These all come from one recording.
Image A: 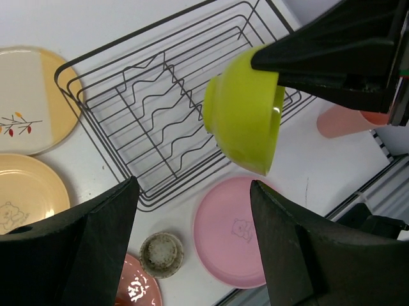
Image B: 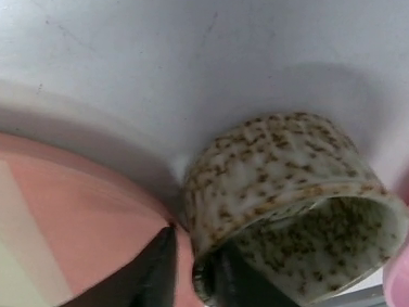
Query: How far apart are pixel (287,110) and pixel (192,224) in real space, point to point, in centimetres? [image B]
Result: Approximately 4.9 cm.
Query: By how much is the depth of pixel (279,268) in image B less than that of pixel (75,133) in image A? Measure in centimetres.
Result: 29.0 cm.
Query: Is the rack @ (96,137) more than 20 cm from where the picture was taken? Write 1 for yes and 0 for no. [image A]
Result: 1
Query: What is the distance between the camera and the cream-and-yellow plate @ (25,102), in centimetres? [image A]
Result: Approximately 43.9 cm.
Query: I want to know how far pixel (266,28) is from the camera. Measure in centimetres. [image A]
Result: Approximately 56.8 cm.
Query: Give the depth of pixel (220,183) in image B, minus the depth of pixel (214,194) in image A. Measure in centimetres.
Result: -34.5 cm.
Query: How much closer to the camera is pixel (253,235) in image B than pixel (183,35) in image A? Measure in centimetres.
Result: 36.5 cm.
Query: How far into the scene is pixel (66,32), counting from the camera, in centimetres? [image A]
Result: Approximately 48.5 cm.
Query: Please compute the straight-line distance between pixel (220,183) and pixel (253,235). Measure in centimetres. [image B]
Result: Approximately 5.0 cm.
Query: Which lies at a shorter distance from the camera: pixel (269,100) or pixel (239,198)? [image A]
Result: Pixel (269,100).
